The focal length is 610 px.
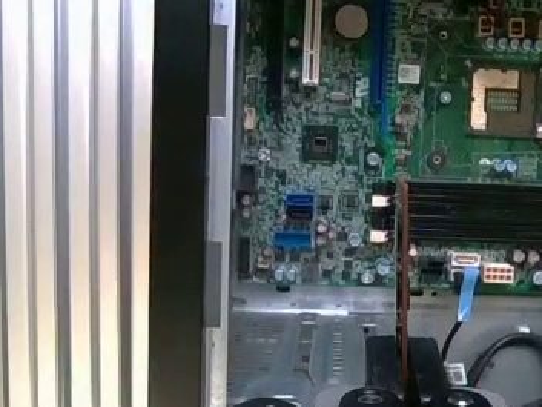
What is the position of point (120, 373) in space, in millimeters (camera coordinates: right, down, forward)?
(-97, 111, 416)

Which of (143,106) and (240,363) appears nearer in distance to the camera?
(240,363)

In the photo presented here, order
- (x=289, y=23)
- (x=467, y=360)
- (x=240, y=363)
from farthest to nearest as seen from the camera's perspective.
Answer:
(x=467, y=360) → (x=289, y=23) → (x=240, y=363)

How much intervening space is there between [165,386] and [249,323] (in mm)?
142

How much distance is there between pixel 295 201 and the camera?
1.205 feet

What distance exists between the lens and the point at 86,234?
0.41 meters

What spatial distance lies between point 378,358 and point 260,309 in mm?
242

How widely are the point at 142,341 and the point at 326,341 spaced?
13.8cm

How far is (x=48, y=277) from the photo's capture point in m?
0.41

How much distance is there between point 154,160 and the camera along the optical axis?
22.0cm

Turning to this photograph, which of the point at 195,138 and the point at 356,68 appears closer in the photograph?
the point at 195,138

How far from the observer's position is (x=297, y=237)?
1.221 ft

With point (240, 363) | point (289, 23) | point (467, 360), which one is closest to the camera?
point (240, 363)

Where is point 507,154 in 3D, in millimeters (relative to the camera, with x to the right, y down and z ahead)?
(145, -30, 357)

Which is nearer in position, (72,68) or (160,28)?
(160,28)

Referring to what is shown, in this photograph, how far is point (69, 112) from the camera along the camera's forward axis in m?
0.40

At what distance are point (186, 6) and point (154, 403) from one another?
0.14 metres

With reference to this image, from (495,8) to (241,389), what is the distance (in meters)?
0.26

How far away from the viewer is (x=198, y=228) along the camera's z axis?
22.2 cm

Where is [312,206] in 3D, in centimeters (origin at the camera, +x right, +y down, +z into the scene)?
(2.6, 0.2, 36.7)

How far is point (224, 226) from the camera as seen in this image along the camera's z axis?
8.90 inches

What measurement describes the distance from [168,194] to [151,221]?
11 mm

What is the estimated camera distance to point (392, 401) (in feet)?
0.38
